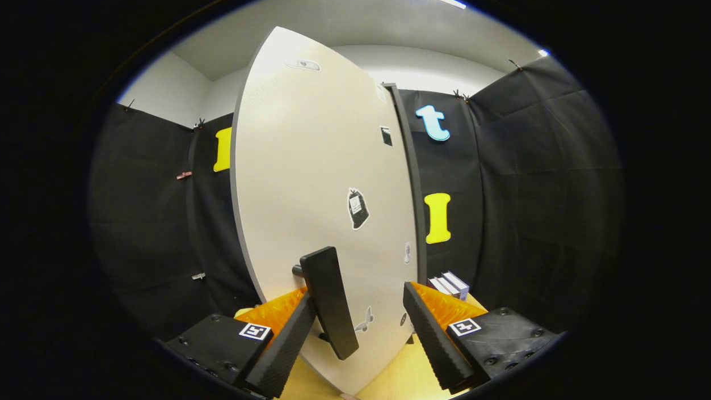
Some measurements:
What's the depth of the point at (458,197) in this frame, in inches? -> 35.8 in
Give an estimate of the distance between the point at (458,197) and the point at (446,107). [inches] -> 25.1 in
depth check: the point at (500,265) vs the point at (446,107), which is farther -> the point at (446,107)
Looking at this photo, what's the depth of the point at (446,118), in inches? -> 35.5 in
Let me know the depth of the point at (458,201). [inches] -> 35.8 in
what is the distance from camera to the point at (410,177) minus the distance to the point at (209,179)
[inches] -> -16.3 in
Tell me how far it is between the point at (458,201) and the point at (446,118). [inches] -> 21.9 in
